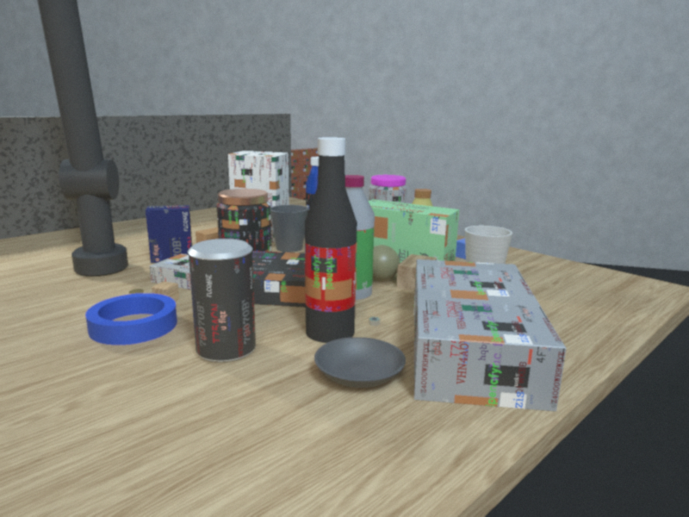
**Question:** Which one is closer to the lens, point (24, 426) or the can seen at (222, 299), in this image?
**Answer:** point (24, 426)

**Question:** Please determine how far apart the can seen at (222, 299) and point (210, 233) are. (Unit: mm)
**Answer:** around 477 mm

**Question:** What's the depth of the cube seen at (167, 289) in this frame in mm?
**Answer:** around 700 mm

**Question:** Could you tell me how far apart point (24, 426) and the box seen at (168, 232) really are in mm?
**Answer:** around 466 mm

**Question:** So how far away from us is the box seen at (168, 232) in this picture in mm?
**Answer:** around 874 mm

**Question:** What's the straight distance from point (196, 320) over to the cube seen at (167, 289) in mm?
**Answer:** around 172 mm

